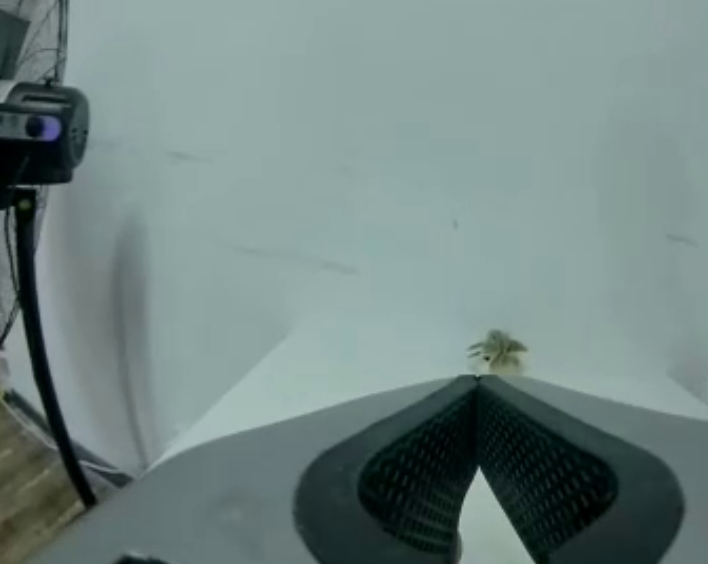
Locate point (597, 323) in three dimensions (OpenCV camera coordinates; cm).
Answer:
(42.9, 9.4, 47.2)

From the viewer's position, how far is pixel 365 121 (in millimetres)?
501

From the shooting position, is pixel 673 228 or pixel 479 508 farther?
pixel 673 228

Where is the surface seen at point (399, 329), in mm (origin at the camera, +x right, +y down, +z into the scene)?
(76, 84, 566)

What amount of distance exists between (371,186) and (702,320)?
28.76 inches

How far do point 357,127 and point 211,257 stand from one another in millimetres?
366

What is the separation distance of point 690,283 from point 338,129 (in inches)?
29.26

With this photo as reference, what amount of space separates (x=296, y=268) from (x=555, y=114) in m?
0.53

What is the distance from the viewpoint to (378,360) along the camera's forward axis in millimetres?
548

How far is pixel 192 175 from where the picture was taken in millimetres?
610

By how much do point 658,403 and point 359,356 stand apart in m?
0.54

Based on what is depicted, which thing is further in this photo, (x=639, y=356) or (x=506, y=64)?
(x=639, y=356)

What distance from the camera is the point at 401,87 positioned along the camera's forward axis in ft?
1.55

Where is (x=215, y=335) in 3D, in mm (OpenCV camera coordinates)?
(-276, 109, 668)

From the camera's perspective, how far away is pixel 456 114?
45.8 centimetres

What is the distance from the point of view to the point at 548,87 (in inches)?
15.78

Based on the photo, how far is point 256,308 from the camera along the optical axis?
0.63 m

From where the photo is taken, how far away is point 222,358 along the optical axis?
2.220 feet

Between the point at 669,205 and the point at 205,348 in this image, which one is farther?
the point at 205,348

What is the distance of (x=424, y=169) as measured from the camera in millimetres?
493

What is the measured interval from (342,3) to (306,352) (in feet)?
2.01
